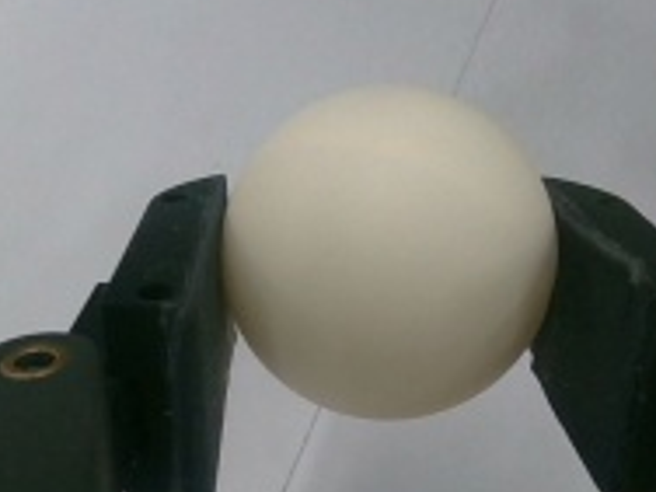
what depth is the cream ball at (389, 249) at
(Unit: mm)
71 millimeters, roughly.

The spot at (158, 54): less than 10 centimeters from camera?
No

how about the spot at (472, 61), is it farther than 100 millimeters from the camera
Yes

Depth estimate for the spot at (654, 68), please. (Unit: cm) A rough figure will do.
Its depth is about 26 centimeters.

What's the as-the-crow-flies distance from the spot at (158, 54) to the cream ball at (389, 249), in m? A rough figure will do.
Approximately 0.19 meters.

